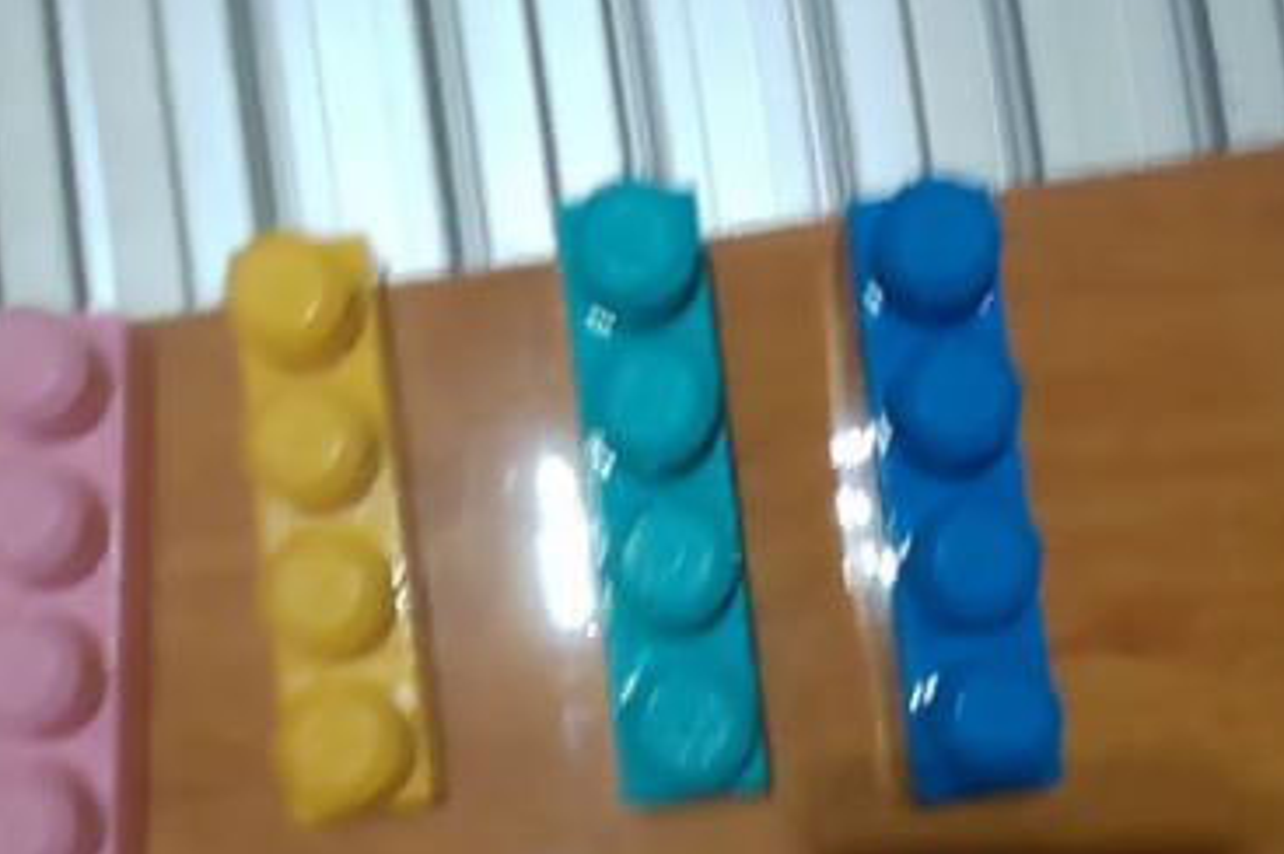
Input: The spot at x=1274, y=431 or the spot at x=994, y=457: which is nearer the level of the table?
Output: The spot at x=1274, y=431
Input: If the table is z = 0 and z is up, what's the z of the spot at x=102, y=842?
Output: ~0.8 inches
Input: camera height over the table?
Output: ~14.5 inches
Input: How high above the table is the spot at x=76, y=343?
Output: ~1.4 inches
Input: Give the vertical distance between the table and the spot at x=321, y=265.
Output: ~1.5 inches
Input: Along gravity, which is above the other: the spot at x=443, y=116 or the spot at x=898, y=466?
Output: The spot at x=898, y=466
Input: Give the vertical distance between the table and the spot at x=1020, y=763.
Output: ~2.1 inches
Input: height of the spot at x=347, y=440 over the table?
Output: ~1.5 inches
